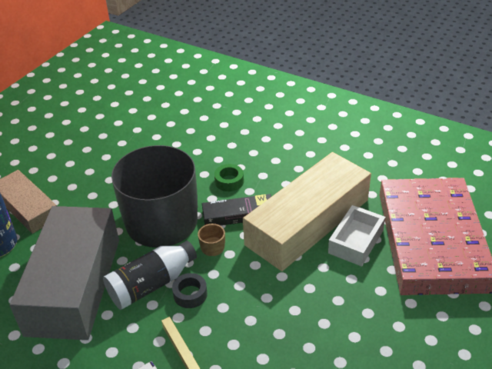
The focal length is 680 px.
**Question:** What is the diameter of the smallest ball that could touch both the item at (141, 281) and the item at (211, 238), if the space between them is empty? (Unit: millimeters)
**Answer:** 20

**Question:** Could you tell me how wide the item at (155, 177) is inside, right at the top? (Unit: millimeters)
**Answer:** 122

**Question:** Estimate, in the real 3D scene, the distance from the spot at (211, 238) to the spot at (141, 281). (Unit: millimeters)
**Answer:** 151

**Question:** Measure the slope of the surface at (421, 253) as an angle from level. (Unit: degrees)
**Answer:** 0

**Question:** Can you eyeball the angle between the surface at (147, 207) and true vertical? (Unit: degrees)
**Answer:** 0

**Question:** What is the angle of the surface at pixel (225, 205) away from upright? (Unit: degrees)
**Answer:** 90

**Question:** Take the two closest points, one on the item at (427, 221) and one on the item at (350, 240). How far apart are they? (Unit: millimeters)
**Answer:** 5

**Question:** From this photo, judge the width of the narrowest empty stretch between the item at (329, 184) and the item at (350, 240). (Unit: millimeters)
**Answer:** 5

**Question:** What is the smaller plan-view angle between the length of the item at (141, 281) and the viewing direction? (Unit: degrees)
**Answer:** 55

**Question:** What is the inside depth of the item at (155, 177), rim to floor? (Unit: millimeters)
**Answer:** 103

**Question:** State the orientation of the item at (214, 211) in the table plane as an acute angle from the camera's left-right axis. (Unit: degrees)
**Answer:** 9

